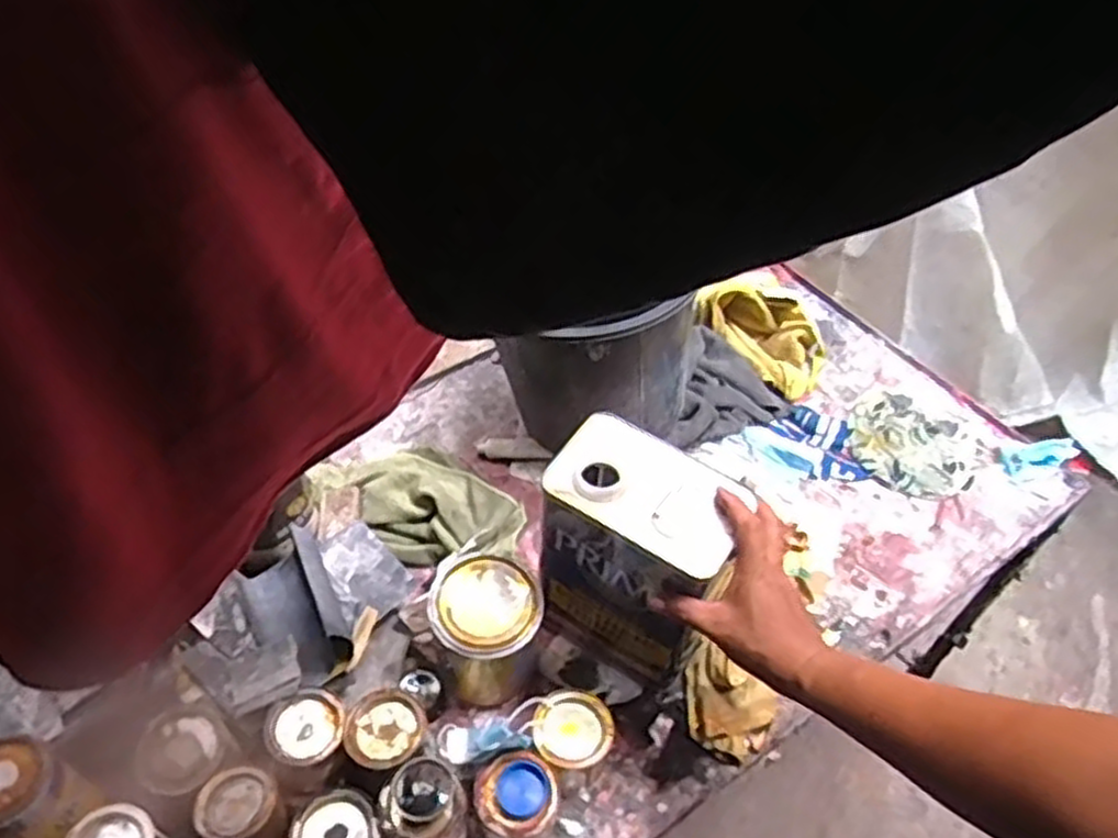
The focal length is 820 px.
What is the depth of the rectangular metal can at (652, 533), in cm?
78.2
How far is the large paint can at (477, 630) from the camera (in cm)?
79.9
